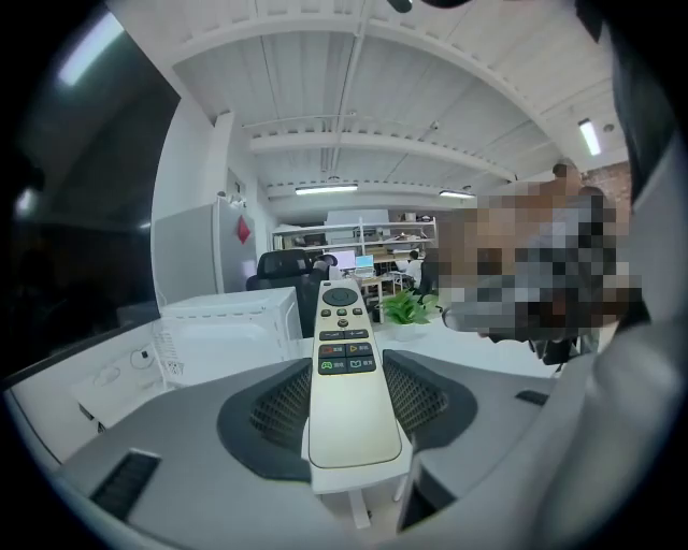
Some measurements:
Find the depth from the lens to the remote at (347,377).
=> 9.4 cm
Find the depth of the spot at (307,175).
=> 307.4 cm
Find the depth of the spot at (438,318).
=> 80.7 cm
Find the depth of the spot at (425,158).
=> 254.0 cm
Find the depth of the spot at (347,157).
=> 253.3 cm
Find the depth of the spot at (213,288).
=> 72.6 cm
